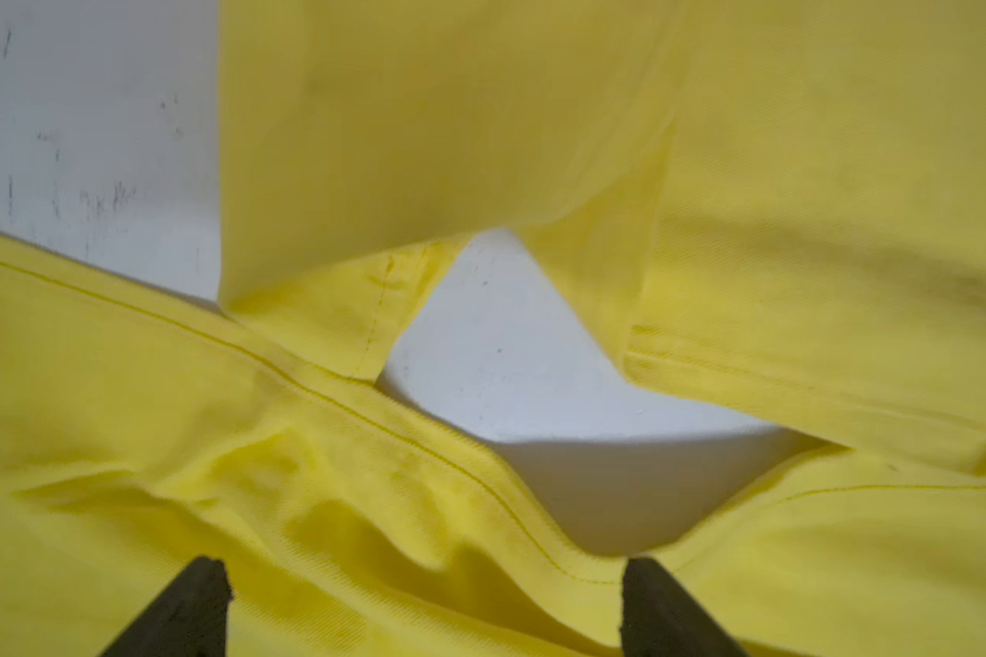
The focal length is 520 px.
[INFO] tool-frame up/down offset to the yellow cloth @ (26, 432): down by 3.0 inches
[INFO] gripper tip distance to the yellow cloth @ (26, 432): 9.3 inches
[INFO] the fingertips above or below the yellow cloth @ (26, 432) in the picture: below
